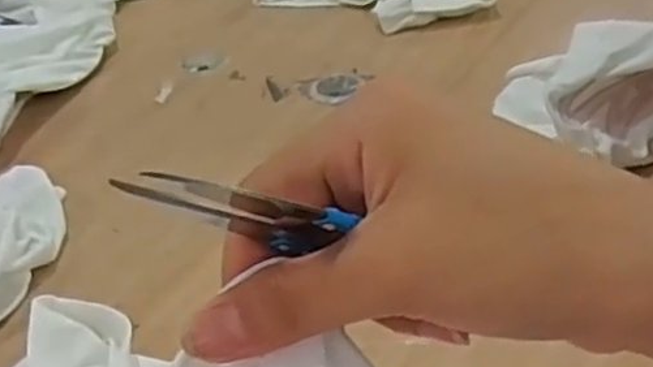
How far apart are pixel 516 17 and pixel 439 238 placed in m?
0.92

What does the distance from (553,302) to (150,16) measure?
1.06m

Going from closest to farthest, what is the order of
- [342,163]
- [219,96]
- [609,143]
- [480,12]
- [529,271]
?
1. [529,271]
2. [342,163]
3. [609,143]
4. [219,96]
5. [480,12]

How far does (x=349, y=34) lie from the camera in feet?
3.39

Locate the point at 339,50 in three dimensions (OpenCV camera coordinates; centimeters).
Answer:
(1.6, -16.5, 100.4)

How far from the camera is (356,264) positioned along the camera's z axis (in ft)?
0.61

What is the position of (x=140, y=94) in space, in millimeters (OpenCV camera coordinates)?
(-221, -106, 986)

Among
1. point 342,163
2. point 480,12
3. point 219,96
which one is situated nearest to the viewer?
point 342,163

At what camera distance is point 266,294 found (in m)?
0.19

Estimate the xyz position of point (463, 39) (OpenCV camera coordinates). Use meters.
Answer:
(0.172, -0.181, 1.013)

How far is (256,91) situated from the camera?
0.96 metres

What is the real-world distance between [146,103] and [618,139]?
21.12 inches

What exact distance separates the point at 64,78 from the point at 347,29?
35.0 centimetres

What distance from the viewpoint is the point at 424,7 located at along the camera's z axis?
3.365 feet

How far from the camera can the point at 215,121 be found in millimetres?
927

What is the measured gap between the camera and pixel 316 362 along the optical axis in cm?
20.2

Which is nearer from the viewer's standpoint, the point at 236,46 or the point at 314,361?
the point at 314,361

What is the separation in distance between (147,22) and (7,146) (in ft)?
0.97

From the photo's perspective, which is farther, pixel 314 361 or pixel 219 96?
pixel 219 96

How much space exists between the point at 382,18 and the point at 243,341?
879mm

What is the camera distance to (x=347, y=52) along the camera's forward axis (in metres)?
1.00

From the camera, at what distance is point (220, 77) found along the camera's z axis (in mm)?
991
